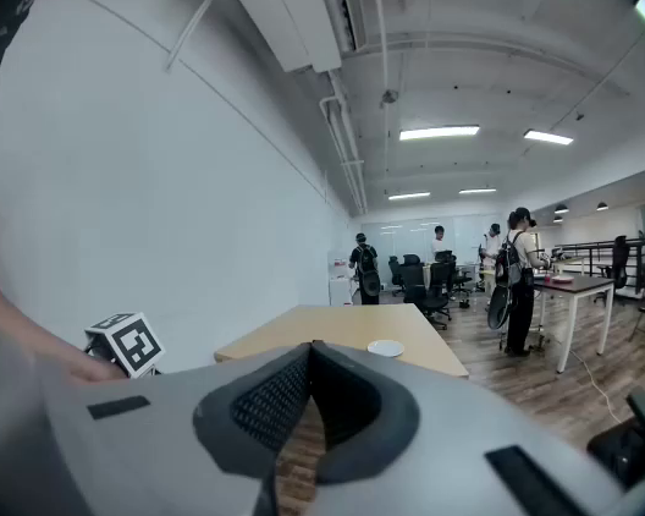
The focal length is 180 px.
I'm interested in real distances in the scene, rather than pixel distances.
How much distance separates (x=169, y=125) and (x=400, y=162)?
16.472 ft

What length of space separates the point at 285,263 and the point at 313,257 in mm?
691

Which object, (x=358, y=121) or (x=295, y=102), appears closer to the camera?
(x=295, y=102)

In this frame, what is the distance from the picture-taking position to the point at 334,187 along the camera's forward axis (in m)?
3.512

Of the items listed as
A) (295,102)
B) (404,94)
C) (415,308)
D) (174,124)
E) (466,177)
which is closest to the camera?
(174,124)

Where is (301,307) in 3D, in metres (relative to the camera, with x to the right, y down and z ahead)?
(-0.180, 0.423, 1.537)

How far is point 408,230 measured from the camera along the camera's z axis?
499.7 centimetres

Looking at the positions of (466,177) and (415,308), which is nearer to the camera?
(415,308)

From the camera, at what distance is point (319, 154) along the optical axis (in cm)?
265.6

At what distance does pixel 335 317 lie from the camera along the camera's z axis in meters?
1.226

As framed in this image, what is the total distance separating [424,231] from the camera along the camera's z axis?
4907mm

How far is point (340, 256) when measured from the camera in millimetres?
2666

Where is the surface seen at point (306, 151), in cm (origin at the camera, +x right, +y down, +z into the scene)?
(-19.6, -131.7, 205.4)

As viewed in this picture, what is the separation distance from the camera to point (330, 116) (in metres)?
1.691

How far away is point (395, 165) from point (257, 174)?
4.534m

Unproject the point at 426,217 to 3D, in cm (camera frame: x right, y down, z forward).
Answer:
(304.3, -116.5, 489.3)

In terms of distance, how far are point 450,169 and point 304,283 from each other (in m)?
5.429

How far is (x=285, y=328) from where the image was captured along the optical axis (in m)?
1.047

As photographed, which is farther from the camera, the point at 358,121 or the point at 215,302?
the point at 358,121

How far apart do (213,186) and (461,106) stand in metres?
3.750

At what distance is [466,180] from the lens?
14.591ft

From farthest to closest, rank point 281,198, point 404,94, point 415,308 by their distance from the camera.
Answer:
point 404,94
point 281,198
point 415,308

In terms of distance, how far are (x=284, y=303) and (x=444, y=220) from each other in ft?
17.595
